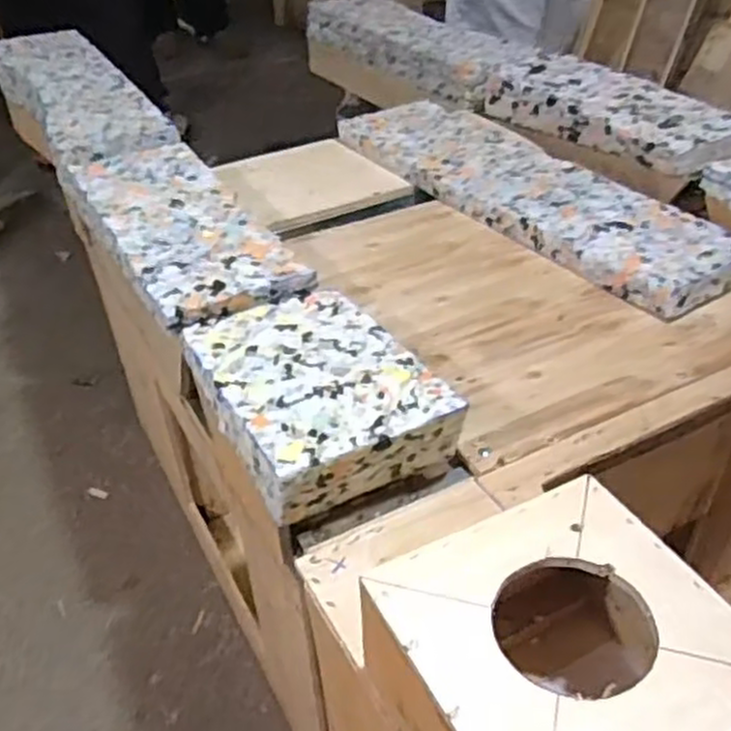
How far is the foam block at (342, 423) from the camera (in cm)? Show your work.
Endpoints: (257, 491), (467, 401)
Real size ~ 20.2 cm
Size in pixels = sqrt((467 - 257)**2 + (491 - 401)**2) = 228 px
Focal length ~ 760 px
Distance from the camera = focal length * real size / size in pixels = 760 * 20.2 / 228 = 67.3 cm
